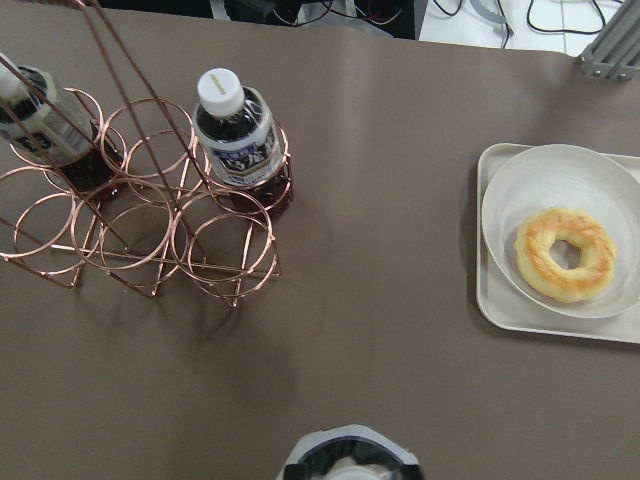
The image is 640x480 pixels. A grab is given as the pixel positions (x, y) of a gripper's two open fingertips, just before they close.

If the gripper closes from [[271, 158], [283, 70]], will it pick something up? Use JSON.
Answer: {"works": false, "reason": "misses"}

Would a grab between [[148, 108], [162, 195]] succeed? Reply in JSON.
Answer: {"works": false, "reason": "misses"}

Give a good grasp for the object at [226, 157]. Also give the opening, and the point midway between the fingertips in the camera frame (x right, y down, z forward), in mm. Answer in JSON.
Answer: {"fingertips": [[186, 114], [273, 109]], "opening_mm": 67, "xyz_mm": [-69, -100, 355]}

